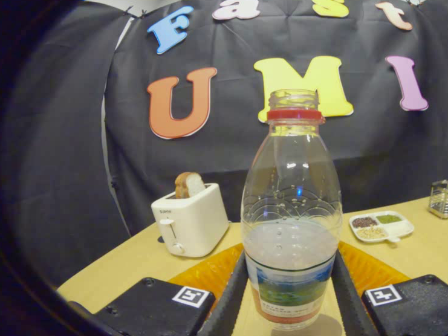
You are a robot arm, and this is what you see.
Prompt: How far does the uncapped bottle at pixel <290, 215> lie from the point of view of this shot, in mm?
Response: That's 91 mm.

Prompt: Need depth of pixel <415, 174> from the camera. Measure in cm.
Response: That's 50.3 cm.

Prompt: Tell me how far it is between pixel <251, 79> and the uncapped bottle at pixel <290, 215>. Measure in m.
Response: My estimate is 0.704 m.

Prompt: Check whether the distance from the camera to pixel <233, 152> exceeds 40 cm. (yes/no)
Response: yes

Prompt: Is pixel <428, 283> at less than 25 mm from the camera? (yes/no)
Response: no

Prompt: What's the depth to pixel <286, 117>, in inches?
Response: Somewhere near 3.6 in.

